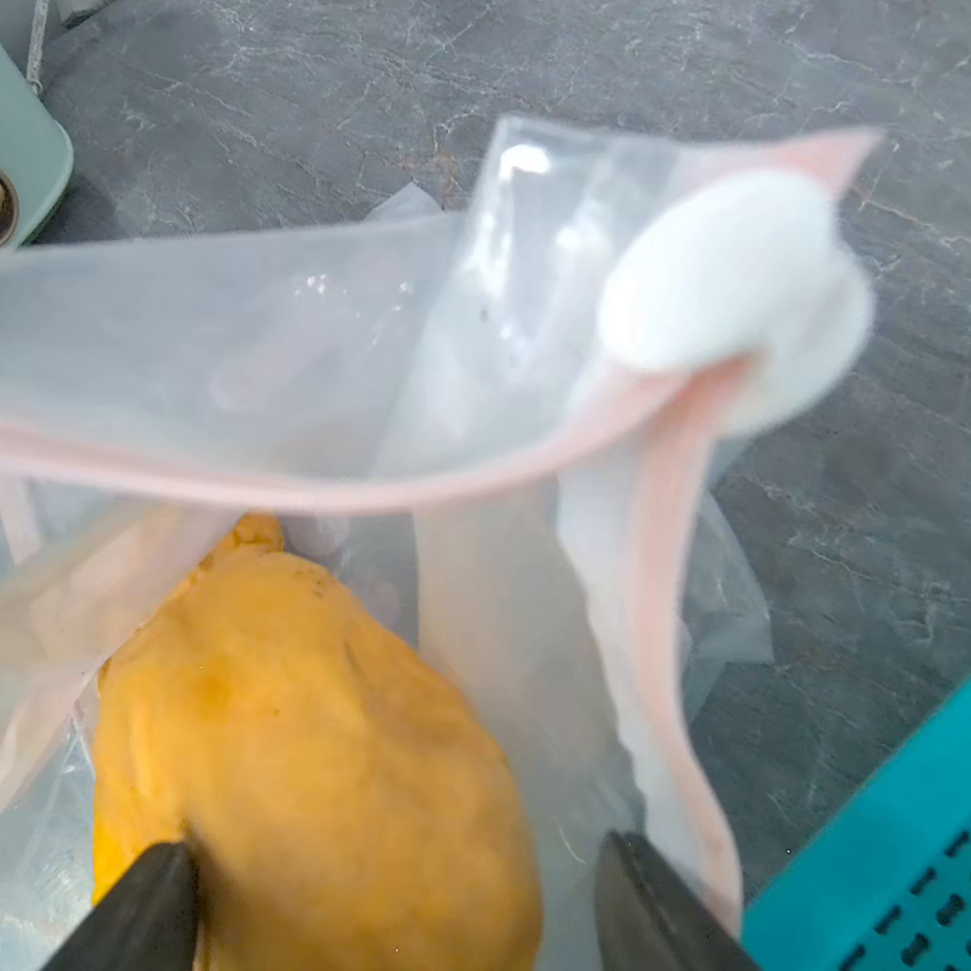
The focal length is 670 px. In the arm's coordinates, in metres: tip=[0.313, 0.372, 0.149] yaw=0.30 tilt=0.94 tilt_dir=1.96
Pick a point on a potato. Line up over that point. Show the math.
Potato: pixel (317, 722)
Where the gripper would land: (400, 869)
Offset right in the image ≈ -0.010 m
Offset up in the image ≈ 0.017 m
Image right, in the arm's axes = (cos(yaw), sin(yaw)) = (cos(0.30), sin(0.30)) = (0.955, 0.296)
Image up, in the arm's axes = (-sin(yaw), cos(yaw)) = (-0.296, 0.955)
Move = offset right * image right + offset up * image up = -0.010 * (0.955, 0.296) + 0.017 * (-0.296, 0.955) = (-0.015, 0.013) m
Target = tip + move = (0.313, 0.372) + (-0.015, 0.013) = (0.298, 0.385) m
Length of the move = sqrt((-0.015)^2 + 0.013^2) = 0.01985 m
Lined up before moving (within 0.02 m)? 0.01985 < 0.02, so yes
